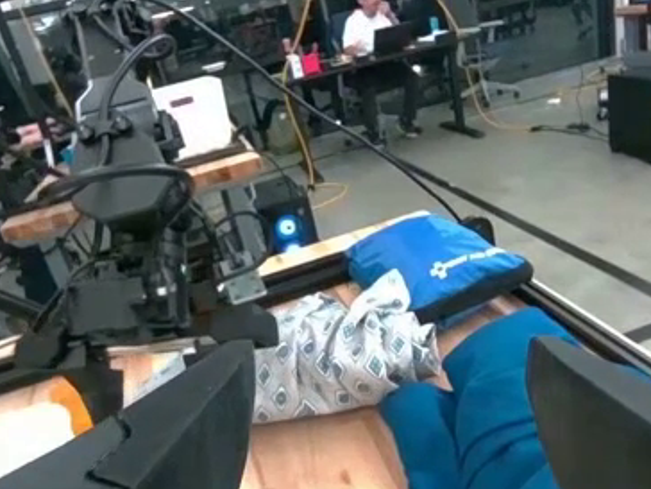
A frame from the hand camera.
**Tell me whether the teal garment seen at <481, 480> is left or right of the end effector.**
Right

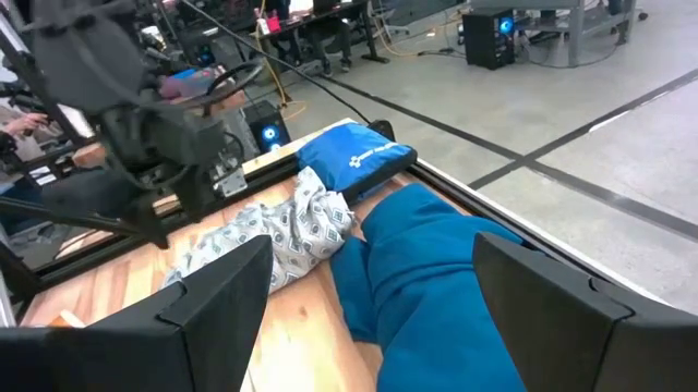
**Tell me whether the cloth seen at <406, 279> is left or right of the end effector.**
Right

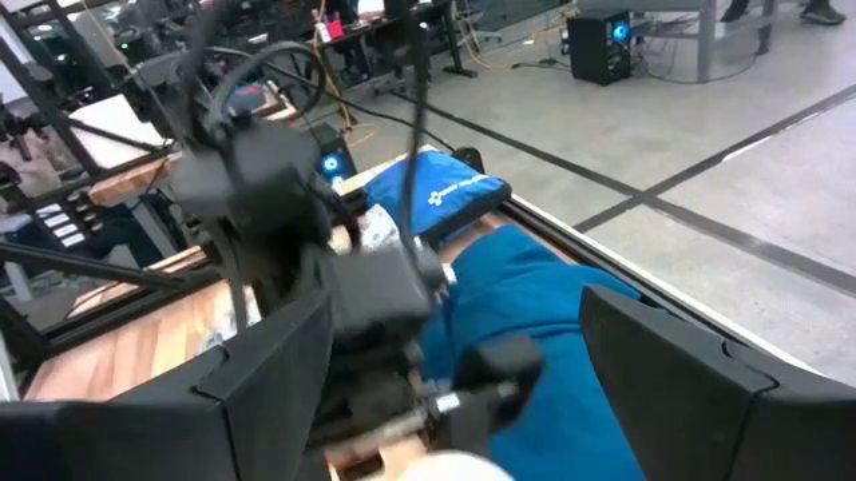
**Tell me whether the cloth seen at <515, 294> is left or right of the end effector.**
Right

